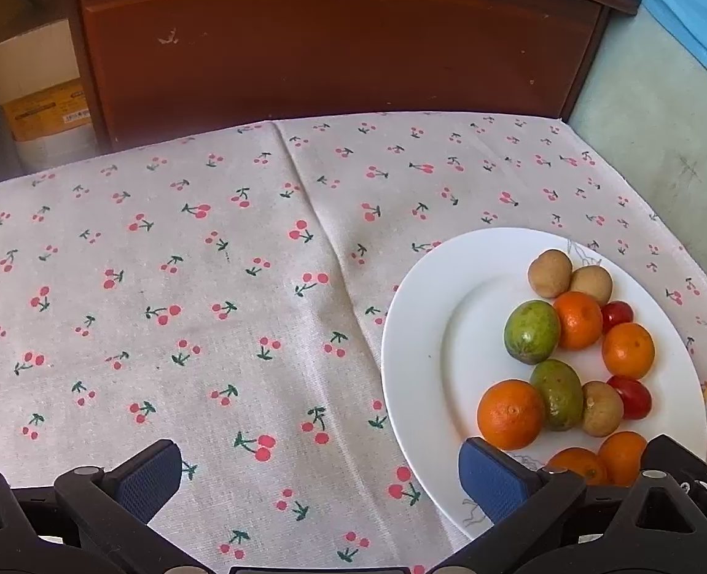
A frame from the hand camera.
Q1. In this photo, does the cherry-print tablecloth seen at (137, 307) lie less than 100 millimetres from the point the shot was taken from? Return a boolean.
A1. False

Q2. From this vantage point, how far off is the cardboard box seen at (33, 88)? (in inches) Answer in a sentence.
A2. In this image, the depth of the cardboard box seen at (33, 88) is roughly 14.2 inches.

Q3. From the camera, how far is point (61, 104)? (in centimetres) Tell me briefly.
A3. The distance from the camera to point (61, 104) is 40.7 centimetres.

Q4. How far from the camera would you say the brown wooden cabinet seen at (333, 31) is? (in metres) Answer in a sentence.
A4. Looking through the camera, the brown wooden cabinet seen at (333, 31) is about 0.309 metres away.

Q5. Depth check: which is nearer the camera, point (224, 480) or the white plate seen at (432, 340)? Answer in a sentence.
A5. Of point (224, 480) and the white plate seen at (432, 340), nearest the camera position is point (224, 480).

